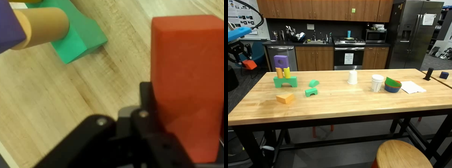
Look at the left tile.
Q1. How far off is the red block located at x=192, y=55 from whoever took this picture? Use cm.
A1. 12.9 centimetres

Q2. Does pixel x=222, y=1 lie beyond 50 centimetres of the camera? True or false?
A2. false

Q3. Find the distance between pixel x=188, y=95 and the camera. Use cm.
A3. 13.8 centimetres

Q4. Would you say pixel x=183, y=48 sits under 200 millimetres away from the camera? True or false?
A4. true

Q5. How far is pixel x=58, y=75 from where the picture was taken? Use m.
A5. 0.438 metres

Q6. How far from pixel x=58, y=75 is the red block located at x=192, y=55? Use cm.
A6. 33.2 centimetres

